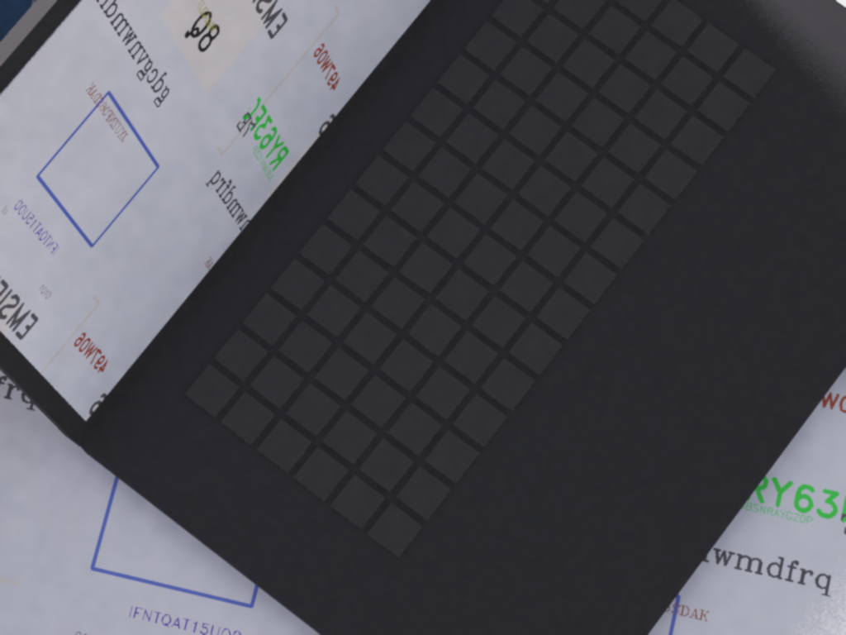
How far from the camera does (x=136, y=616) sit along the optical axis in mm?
937

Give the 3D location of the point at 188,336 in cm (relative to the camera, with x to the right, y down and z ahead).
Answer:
(-9.7, 0.8, 95.4)

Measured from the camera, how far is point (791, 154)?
97.3 cm

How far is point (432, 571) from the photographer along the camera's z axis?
929 mm

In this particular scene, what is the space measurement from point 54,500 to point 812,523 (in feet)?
1.023

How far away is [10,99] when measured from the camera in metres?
0.776

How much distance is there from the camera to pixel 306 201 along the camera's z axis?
3.177ft

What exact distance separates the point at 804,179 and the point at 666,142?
2.36 inches

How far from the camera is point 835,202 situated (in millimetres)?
967

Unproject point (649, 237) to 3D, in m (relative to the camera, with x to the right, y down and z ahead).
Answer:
(0.095, -0.033, 0.964)

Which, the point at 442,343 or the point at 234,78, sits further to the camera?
the point at 442,343

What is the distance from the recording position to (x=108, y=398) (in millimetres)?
942

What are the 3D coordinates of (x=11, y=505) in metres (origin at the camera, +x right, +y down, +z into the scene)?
(-0.170, 0.077, 0.949)

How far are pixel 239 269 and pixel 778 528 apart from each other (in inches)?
9.74

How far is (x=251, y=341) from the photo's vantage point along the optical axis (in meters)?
0.952

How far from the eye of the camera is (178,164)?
2.909 feet

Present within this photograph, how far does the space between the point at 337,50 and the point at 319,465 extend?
0.169m

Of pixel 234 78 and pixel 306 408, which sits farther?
pixel 306 408

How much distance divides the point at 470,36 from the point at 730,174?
0.412 ft

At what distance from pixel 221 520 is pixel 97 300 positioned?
108 millimetres
